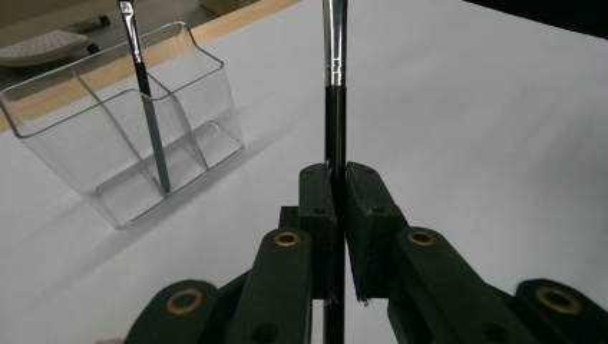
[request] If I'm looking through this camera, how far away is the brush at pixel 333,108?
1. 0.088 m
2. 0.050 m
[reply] 1
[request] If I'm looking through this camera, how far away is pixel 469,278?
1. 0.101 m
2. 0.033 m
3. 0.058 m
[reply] 3
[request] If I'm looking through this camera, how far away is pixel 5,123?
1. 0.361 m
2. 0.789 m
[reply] 1
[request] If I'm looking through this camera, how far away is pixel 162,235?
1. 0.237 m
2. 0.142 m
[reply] 1
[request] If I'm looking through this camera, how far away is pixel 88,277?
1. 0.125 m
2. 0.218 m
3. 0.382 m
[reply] 2
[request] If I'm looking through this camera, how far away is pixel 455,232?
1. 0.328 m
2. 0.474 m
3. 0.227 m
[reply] 3
